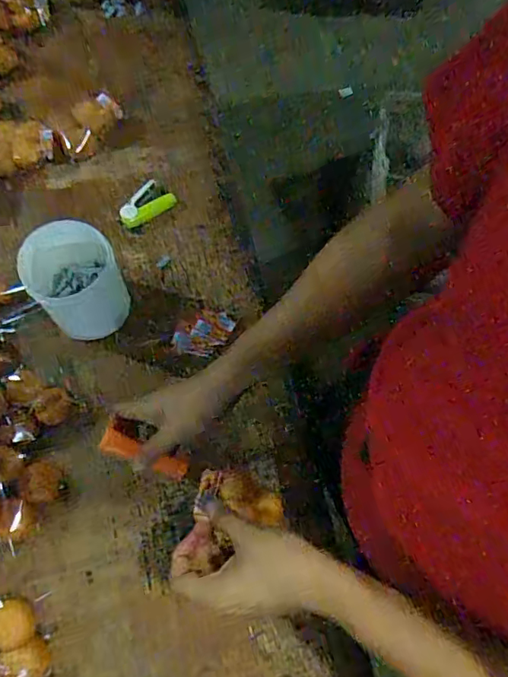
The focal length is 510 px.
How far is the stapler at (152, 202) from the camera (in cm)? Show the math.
Endpoints: (126, 227), (164, 189)
Actual size ≈ 8.2 cm
Size in the image = √((164 - 126)² + (227 - 189)²) = 54 px
Distance = focal length · actual size / size in the image = 510 · 8.2 / 54 = 77.4 cm
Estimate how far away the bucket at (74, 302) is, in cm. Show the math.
Endpoints: (46, 223), (103, 339)
Actual size ≈ 16.9 cm
Size in the image = √((103 - 46)² + (339 - 223)²) = 129 px
Distance = focal length · actual size / size in the image = 510 · 16.9 / 129 = 66.8 cm
